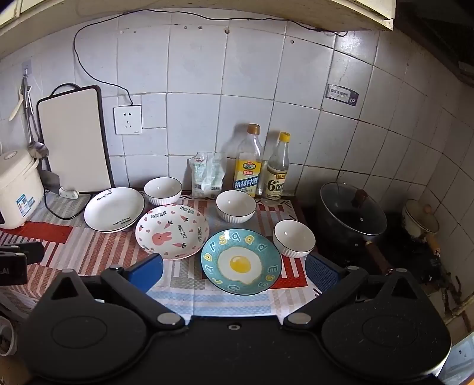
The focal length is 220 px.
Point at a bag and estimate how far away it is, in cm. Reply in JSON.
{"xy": [207, 175], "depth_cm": 68.4}
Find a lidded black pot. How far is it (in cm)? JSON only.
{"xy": [352, 212], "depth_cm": 61.5}
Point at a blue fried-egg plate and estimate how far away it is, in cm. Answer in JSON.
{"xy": [241, 261], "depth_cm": 54.0}
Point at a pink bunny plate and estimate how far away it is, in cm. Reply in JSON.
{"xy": [172, 231], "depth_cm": 59.4}
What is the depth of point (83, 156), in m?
0.59
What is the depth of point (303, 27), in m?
0.43
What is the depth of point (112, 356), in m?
0.04
